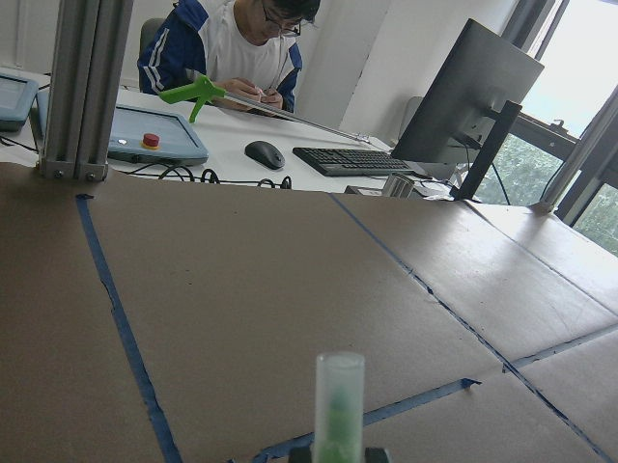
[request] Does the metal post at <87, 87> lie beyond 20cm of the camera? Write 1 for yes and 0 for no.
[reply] 1
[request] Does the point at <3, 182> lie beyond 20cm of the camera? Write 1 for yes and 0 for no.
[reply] 1
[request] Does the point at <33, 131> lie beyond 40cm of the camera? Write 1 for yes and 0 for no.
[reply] 1
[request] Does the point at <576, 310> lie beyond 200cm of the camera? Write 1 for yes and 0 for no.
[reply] 0
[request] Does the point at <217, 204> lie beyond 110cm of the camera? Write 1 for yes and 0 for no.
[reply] 0
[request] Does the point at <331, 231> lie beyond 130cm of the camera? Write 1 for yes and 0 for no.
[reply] 0
